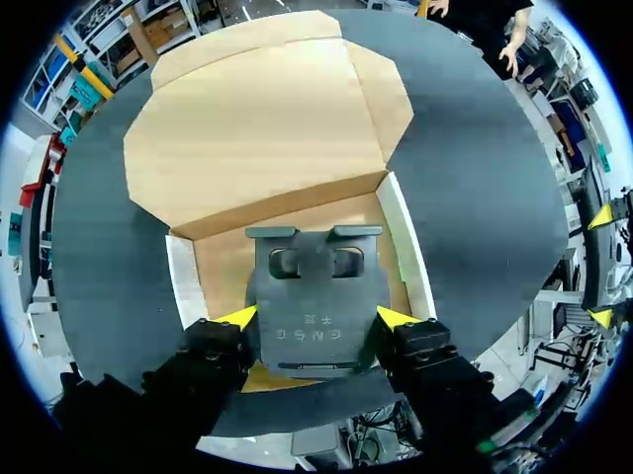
- point-to-point distance the stand at (315,295)–the spot at pixel (428,302): 0.099 meters.
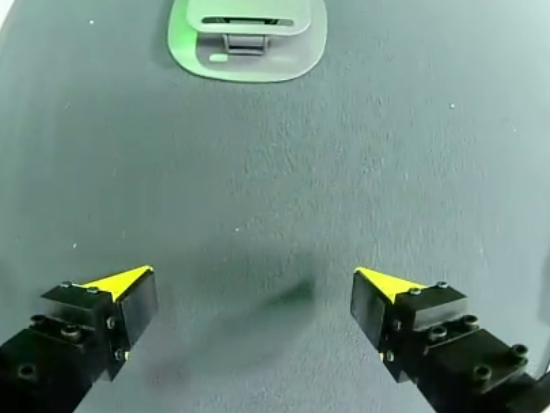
- point-to-point distance the spot at pixel (197,127)–the spot at pixel (131,29): 0.072 meters.
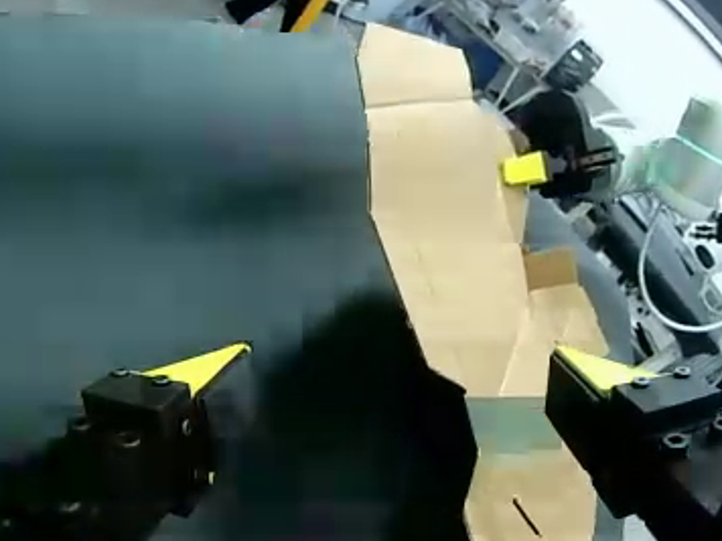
- point-to-point distance the spot at pixel (627,223)–the spot at pixel (402,323): 1.339 meters.
